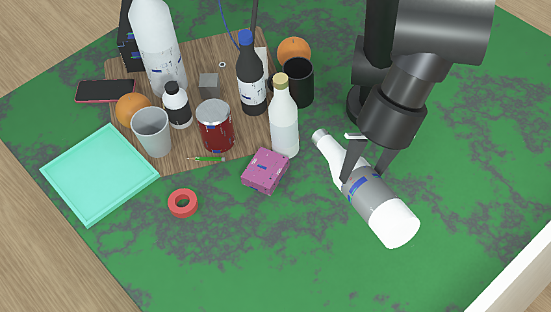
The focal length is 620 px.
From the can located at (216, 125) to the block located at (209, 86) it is 0.2 m.
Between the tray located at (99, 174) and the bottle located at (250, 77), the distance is 0.4 m.
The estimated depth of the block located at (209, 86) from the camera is 1.4 m.
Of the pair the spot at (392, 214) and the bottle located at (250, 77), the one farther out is the bottle located at (250, 77).
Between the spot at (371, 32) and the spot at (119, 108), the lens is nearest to the spot at (371, 32).
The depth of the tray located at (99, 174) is 1.4 m.
